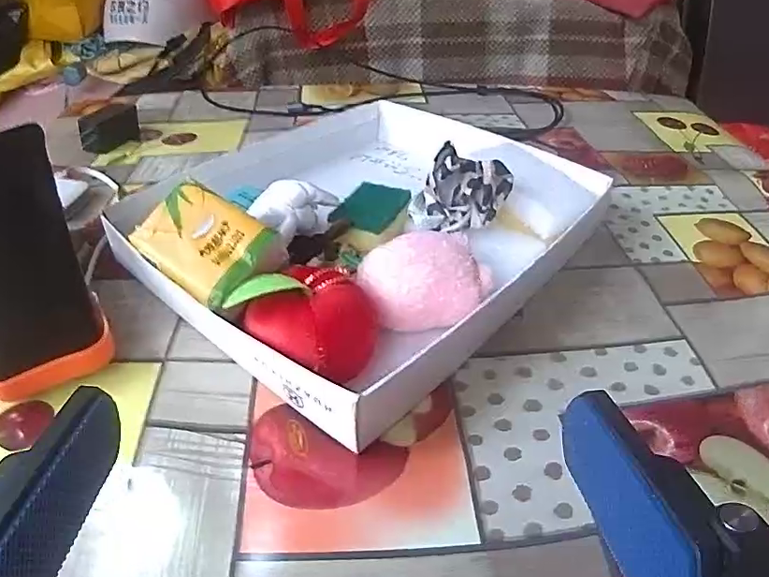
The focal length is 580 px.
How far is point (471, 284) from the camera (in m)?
0.312
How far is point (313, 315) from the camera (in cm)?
27.6
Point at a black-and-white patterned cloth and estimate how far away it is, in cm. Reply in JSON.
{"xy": [466, 190], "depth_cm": 36.0}
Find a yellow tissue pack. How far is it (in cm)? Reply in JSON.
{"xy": [209, 242], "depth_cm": 29.5}
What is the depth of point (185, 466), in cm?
24.8
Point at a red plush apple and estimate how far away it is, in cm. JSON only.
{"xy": [316, 326], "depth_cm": 27.3}
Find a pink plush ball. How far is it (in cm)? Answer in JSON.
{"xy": [424, 279], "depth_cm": 30.4}
